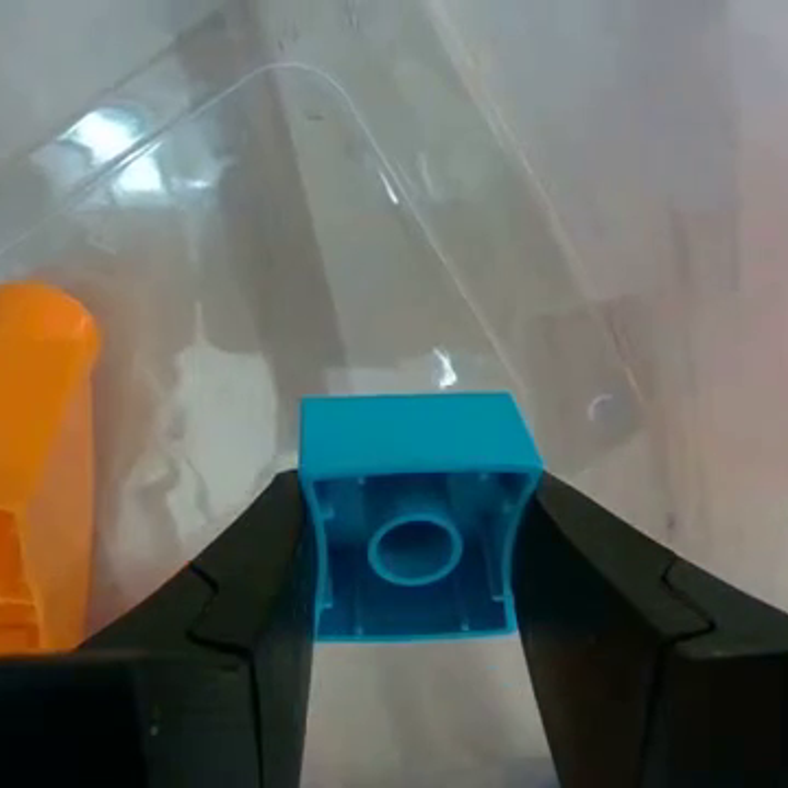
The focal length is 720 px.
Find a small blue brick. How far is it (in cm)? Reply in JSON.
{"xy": [419, 460], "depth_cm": 9.1}
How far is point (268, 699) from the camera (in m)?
0.068
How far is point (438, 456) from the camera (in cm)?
9.1
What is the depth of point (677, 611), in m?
0.064
